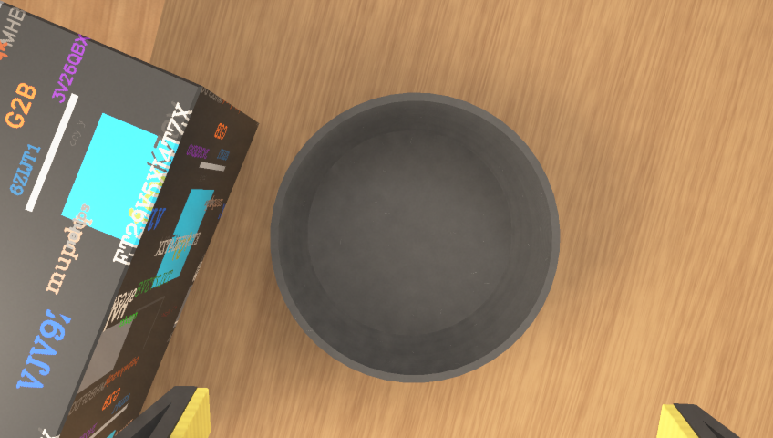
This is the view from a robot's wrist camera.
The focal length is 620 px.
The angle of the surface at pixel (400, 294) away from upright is 90°.
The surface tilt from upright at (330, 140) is 10°.
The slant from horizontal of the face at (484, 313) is 67°.
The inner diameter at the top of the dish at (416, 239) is 4.0 inches.
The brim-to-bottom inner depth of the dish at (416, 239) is 1.3 inches.
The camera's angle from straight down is 3°.
